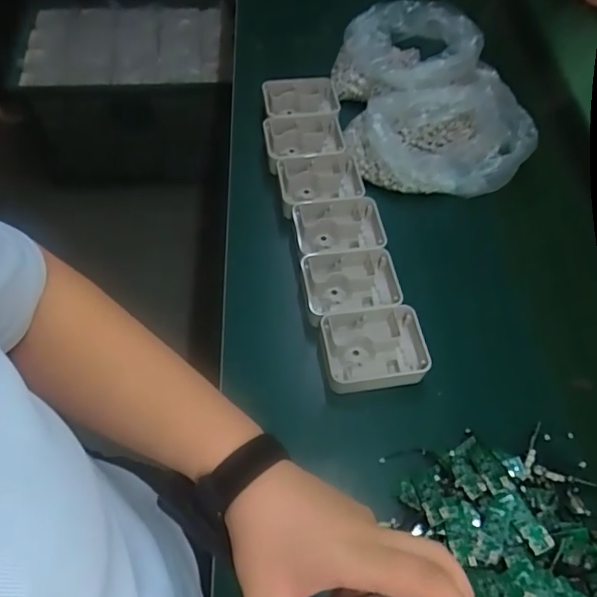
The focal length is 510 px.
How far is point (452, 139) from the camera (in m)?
0.79
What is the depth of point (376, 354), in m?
0.64
